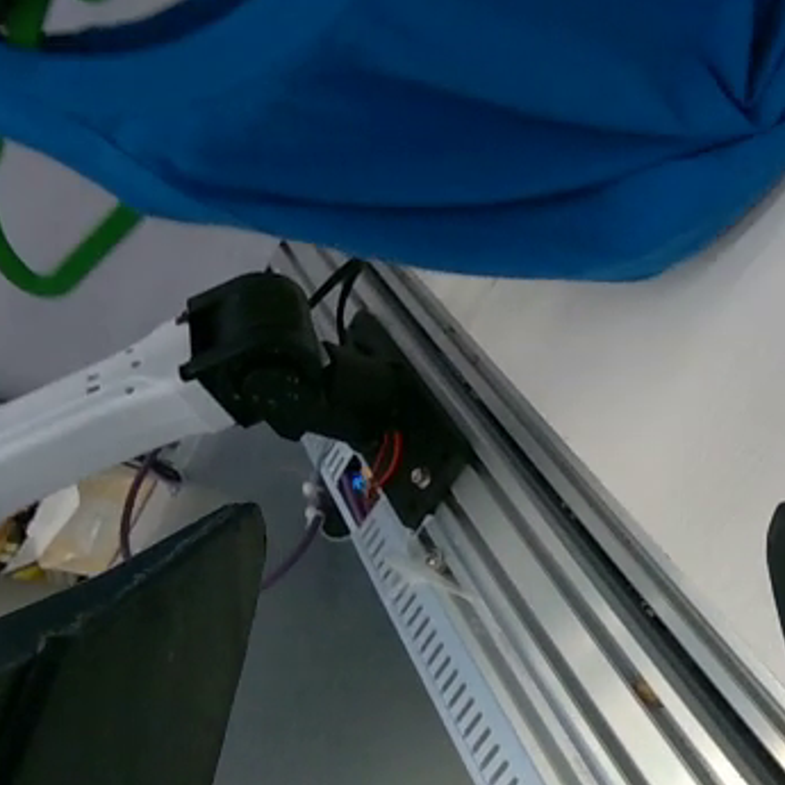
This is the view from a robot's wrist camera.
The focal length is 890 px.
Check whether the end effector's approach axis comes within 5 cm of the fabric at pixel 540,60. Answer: no
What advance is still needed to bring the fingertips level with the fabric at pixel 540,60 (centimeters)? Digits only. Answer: 27.2
